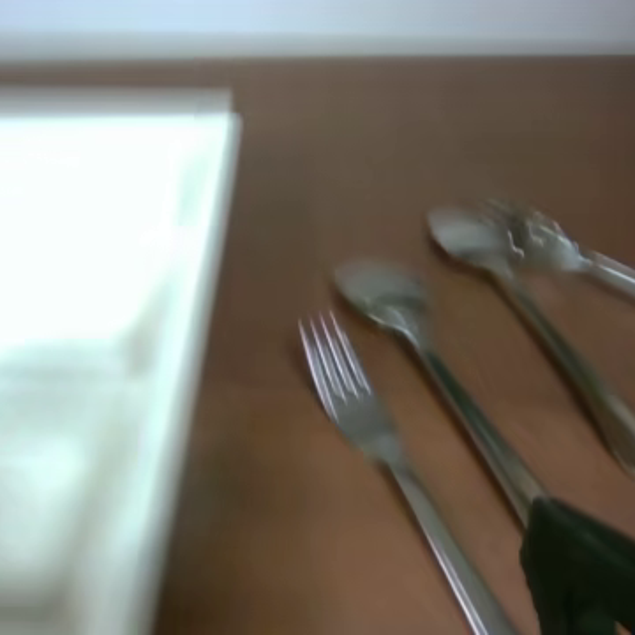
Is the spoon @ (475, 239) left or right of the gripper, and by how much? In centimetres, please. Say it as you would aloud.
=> Fourteen centimetres to the right.
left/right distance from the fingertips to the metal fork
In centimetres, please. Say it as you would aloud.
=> Five centimetres to the right.
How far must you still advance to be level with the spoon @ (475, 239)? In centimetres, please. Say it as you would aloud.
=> Twenty-eight centimetres.
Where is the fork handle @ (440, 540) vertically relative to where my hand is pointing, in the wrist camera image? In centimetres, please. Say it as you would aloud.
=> Eleven centimetres down.
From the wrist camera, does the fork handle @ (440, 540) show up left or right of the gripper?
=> Right.
